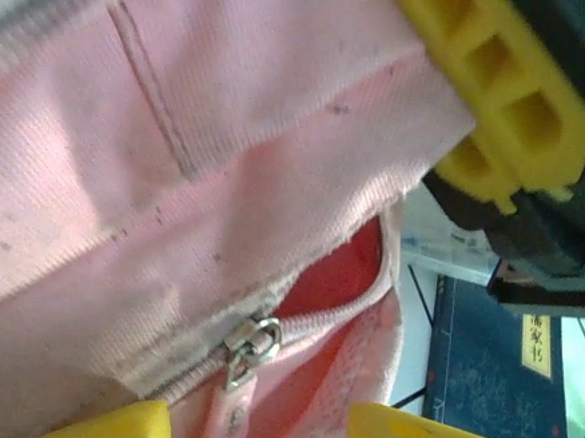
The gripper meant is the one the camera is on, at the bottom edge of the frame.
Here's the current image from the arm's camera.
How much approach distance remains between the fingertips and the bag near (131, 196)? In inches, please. 0.4 inches
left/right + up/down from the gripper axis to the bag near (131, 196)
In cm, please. left 2.0 centimetres and up 4.0 centimetres
